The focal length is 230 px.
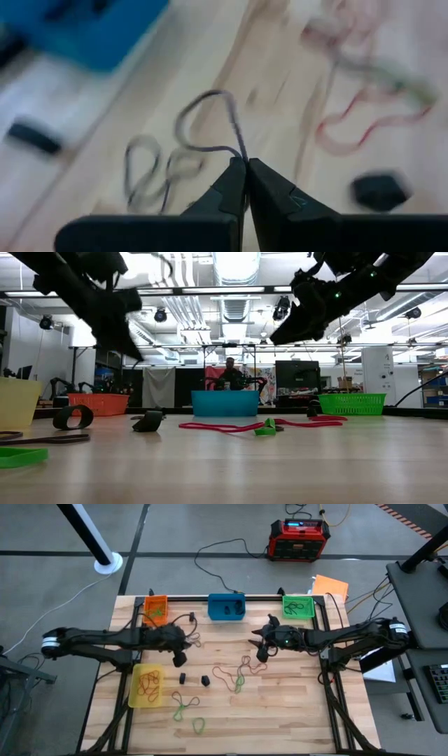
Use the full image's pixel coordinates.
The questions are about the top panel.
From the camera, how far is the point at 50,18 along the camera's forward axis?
28.5 centimetres

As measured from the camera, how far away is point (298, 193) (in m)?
0.070

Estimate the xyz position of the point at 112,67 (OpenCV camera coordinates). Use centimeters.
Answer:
(-13.2, -7.1, 26.0)

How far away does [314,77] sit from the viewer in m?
0.279

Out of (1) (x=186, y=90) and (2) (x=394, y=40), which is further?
(2) (x=394, y=40)

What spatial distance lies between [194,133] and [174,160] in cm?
3.4

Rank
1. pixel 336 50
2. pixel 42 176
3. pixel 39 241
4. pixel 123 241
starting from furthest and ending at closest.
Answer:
pixel 336 50 > pixel 42 176 > pixel 39 241 > pixel 123 241

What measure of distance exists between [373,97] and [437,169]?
98mm

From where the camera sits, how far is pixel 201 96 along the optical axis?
0.850ft

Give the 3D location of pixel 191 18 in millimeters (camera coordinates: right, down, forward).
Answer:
(-47, -151, 311)

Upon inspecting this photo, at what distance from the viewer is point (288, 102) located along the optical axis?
261 mm

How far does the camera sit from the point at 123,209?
20.4 centimetres

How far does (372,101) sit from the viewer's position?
0.879 ft

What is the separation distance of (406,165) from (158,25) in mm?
337

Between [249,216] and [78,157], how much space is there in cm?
17.6

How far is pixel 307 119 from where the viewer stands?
253mm

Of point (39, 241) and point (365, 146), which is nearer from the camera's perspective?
point (39, 241)
